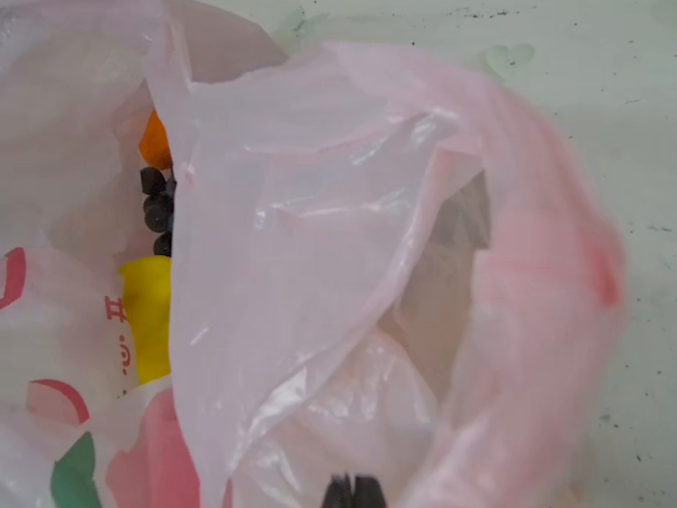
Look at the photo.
Question: How far does the camera sit from the point at <658, 280>?
Answer: 24 cm.

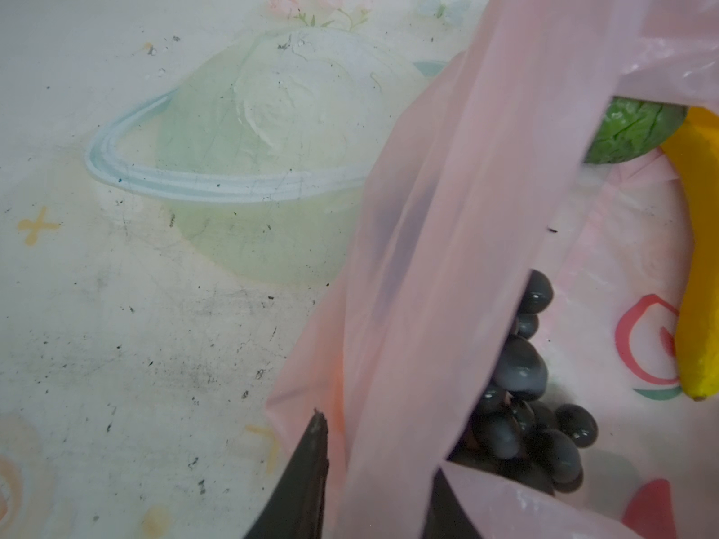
Question: How far does the camera sit from the point at <217, 482>?
Answer: 15 cm.

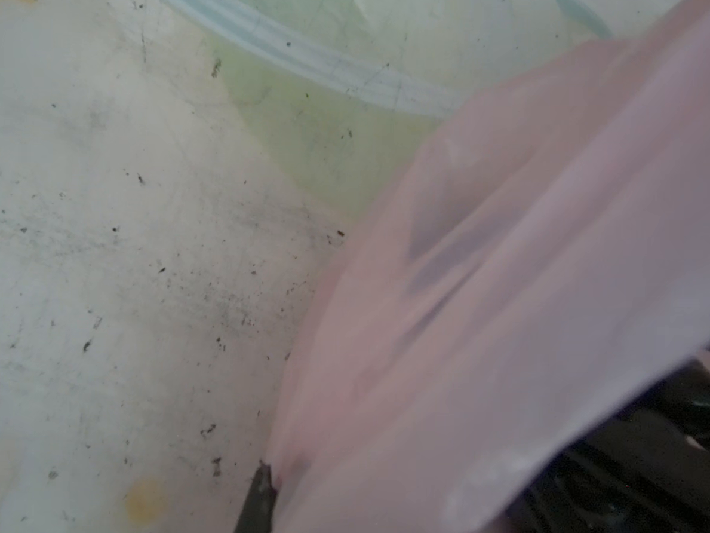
Question: How far does the camera sit from the point at <168, 174>?
Answer: 14 cm.

